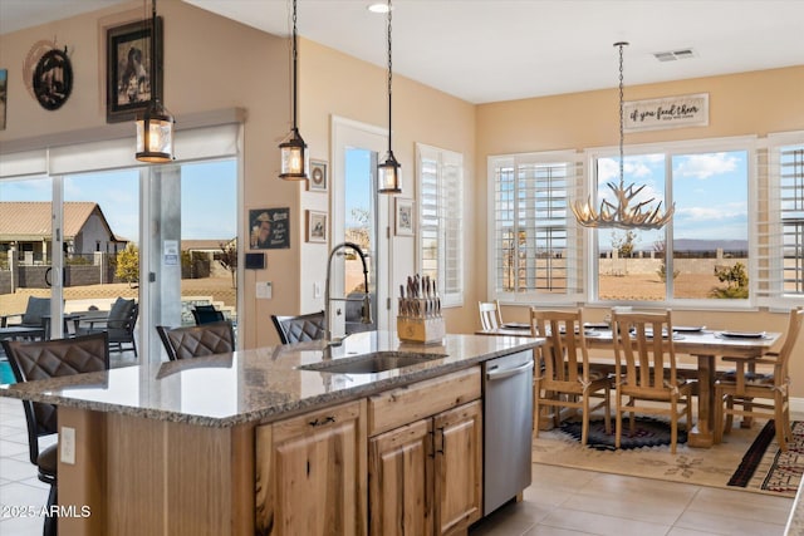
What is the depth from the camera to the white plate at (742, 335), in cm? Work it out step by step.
Edges: (720, 334), (764, 335)
Actual span parallel to the image plane: about 33.0 cm
Span in the image = sqrt((764 - 720)^2 + (335 - 334)^2) = 44 px
Focal length: about 750 px
Distance from the camera = focal length * actual span / span in the image = 750 * 33.0 / 44 = 562.5 cm
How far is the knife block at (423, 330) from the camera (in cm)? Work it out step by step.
Edges: (397, 330), (444, 330)
Actual span parallel to the image plane: about 25.6 cm
Span in the image = 444 - 397 = 47 px
Distance from the camera = focal length * actual span / span in the image = 750 * 25.6 / 47 = 408.5 cm
